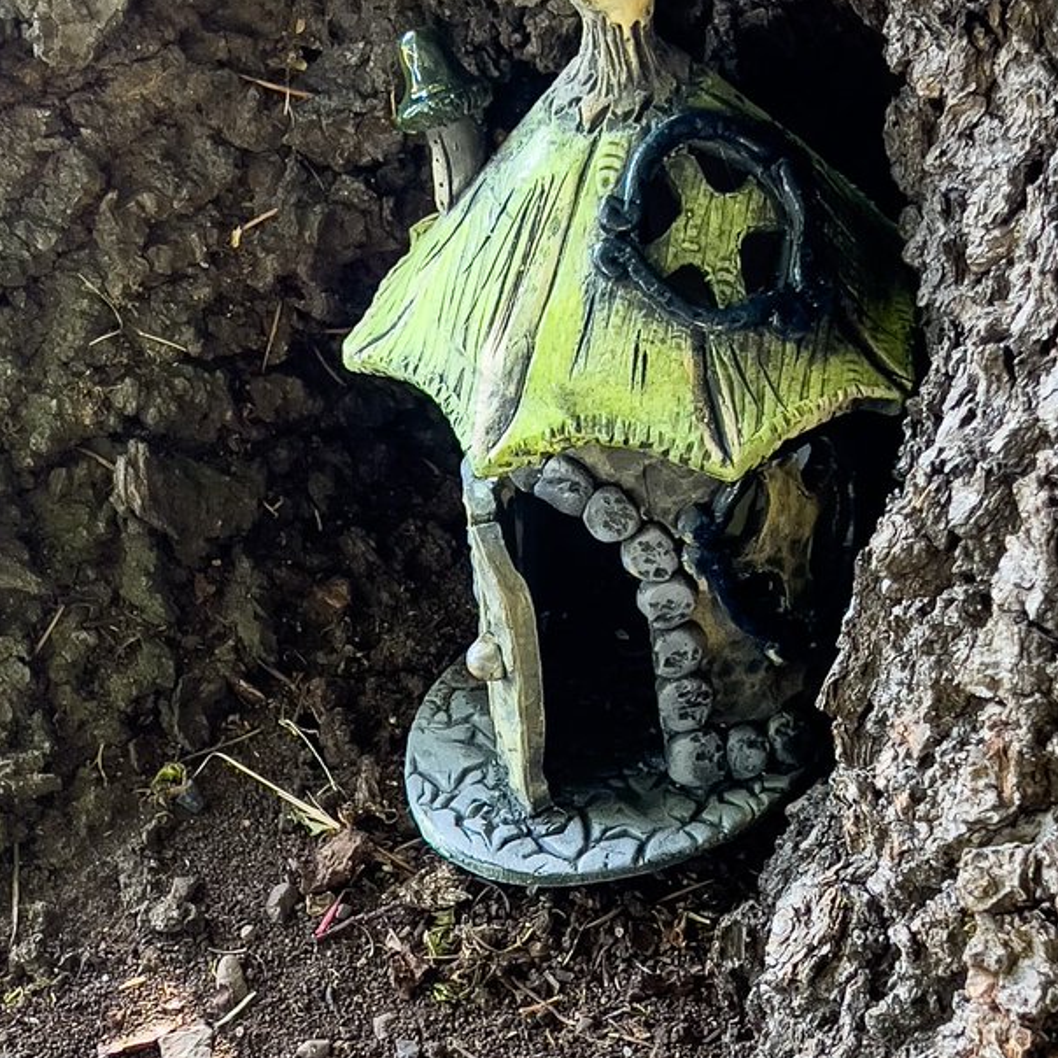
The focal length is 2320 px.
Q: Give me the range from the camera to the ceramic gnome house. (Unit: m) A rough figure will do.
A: About 0.60 meters.
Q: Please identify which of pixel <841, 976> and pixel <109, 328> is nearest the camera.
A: Pixel <841, 976>.
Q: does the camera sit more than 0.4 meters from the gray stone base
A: Yep.
